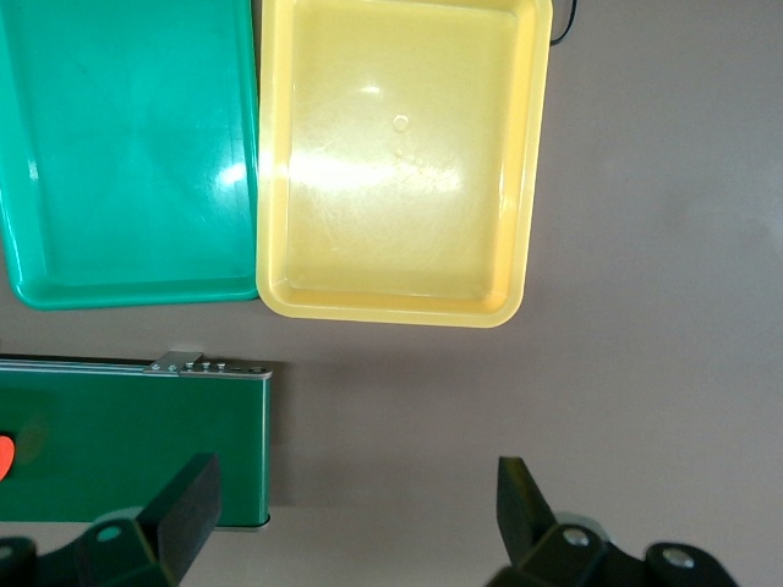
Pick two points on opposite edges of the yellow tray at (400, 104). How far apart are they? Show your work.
Actual span ≈ 26.2 cm
Opposite edges: (260, 158), (534, 163)
Apparent span = √((534 - 260)² + (163 - 158)²) = 274 px
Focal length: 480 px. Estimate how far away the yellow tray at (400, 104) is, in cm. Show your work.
Depth = focal length × actual span / apparent span = 480 × 26.2 / 274 = 45.9 cm
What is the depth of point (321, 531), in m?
0.54
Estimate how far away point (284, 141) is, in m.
0.46
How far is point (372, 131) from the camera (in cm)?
46.9
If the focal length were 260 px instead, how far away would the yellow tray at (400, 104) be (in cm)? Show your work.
Depth = focal length × actual span / apparent span = 260 × 26.2 / 274 = 24.9 cm
